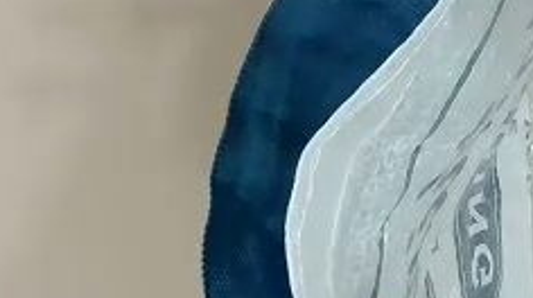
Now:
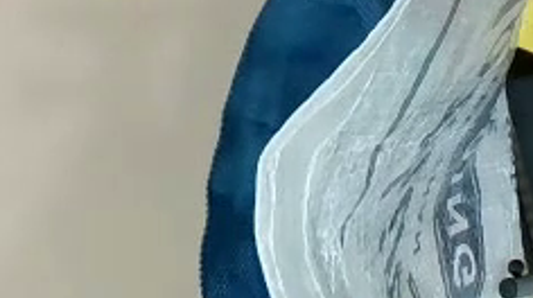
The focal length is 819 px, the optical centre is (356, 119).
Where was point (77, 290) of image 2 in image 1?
[76, 288]
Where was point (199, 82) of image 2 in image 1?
[200, 81]
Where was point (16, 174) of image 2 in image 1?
[16, 172]
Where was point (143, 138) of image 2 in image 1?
[143, 137]
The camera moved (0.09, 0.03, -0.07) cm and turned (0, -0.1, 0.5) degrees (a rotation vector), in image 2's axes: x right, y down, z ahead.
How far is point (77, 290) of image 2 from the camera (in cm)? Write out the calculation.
Same point in image 1: (76, 288)
Lens distortion: too large to triangulate
Depth: about 36.7 cm
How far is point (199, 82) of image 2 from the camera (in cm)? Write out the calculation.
Same point in image 1: (200, 81)
Lens distortion: small
With the camera's turn undone = (200, 81) rotated by (0, 0.1, -0.5) degrees = (201, 82)
Shift in x = 201 - 199 = 2 px, too small to triangulate
Depth: about 36.6 cm
